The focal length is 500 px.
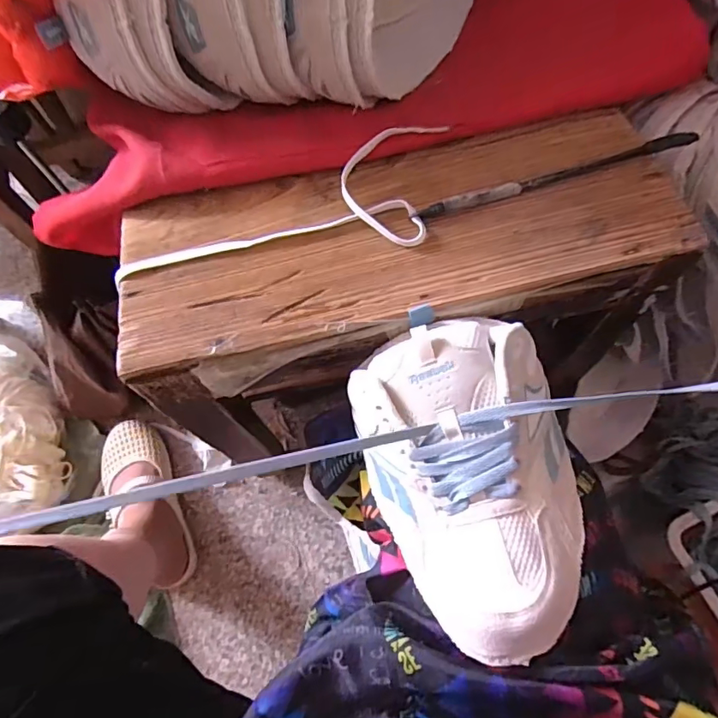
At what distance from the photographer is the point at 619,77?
0.411m

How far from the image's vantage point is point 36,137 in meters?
0.923

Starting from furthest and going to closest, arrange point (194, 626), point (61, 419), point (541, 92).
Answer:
point (61, 419) → point (194, 626) → point (541, 92)

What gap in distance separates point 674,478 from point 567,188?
0.459m

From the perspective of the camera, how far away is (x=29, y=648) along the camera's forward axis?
28.3cm

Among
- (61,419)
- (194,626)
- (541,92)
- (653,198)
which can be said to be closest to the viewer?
(653,198)

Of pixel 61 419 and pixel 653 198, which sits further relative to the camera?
pixel 61 419

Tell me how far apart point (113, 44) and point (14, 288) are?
76.8cm

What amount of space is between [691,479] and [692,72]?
0.471 metres

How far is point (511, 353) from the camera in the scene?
0.318m

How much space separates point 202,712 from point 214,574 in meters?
0.369

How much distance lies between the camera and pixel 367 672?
0.300m

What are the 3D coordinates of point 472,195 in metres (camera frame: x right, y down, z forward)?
(0.085, -0.123, 0.376)

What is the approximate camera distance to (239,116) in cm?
41.1

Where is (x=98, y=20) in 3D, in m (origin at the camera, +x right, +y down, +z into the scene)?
(-0.180, -0.233, 0.345)

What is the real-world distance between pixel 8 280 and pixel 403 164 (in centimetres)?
88.9

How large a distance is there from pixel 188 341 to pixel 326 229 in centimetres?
13.3

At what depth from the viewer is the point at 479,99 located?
42.5 centimetres

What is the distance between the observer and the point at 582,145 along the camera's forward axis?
1.301 ft

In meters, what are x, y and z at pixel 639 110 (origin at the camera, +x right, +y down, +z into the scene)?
(0.242, -0.214, 0.433)

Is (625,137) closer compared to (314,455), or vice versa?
(314,455)

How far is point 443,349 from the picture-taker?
329 mm

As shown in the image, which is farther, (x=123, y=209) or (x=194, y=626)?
(x=194, y=626)
